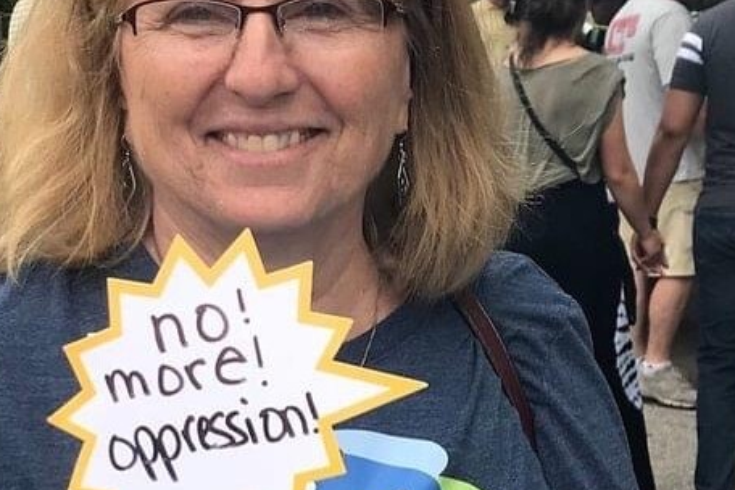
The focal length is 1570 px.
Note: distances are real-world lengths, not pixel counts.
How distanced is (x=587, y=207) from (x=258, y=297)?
364 cm

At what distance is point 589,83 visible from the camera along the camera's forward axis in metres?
4.91

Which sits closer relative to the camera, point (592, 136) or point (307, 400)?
point (307, 400)

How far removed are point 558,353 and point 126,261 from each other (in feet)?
1.50

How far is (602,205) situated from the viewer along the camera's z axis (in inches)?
192

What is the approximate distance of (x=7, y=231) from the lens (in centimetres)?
154

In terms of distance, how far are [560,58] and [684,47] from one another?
511 mm

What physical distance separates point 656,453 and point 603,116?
5.67 ft

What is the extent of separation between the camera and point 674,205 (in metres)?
7.07

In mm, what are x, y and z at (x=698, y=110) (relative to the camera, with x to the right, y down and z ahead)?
(1099, -447, 5257)

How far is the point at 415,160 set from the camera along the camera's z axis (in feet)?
5.67

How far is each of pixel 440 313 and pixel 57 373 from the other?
1.38 ft

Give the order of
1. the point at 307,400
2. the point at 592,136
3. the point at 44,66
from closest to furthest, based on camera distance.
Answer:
the point at 307,400 < the point at 44,66 < the point at 592,136

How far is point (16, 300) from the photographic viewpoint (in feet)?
4.82

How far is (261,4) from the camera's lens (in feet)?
4.81

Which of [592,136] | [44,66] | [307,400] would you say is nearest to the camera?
[307,400]

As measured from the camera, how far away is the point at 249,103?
1.47 m

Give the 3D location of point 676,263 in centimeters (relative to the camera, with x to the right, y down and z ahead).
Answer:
(138, 8, 707)

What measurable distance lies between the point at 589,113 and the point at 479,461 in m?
3.49

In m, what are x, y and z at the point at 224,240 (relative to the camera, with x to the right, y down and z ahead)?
(-0.14, 0.00, 1.55)

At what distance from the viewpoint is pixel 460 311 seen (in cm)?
163
